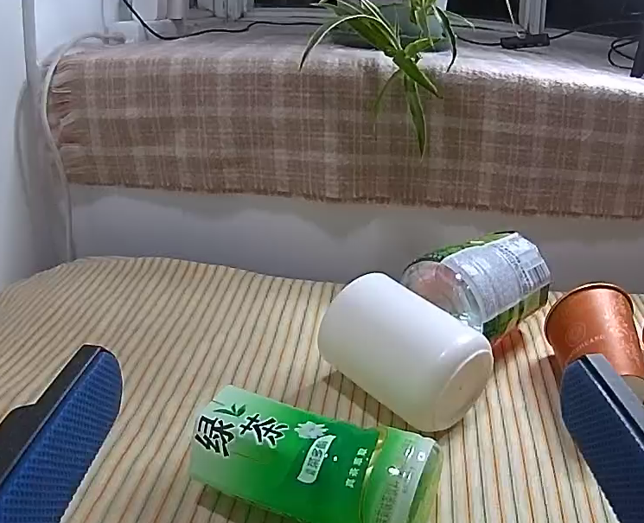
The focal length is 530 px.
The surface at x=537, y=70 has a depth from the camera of 461 mm.
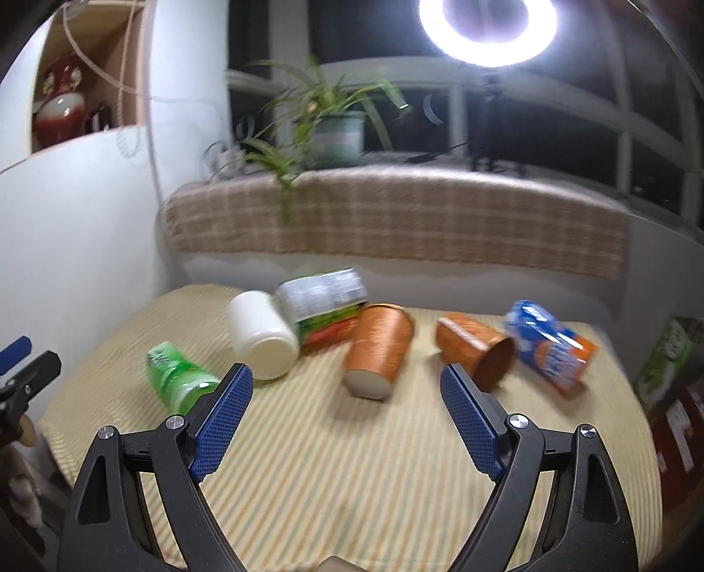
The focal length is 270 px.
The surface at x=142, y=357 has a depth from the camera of 319 mm.
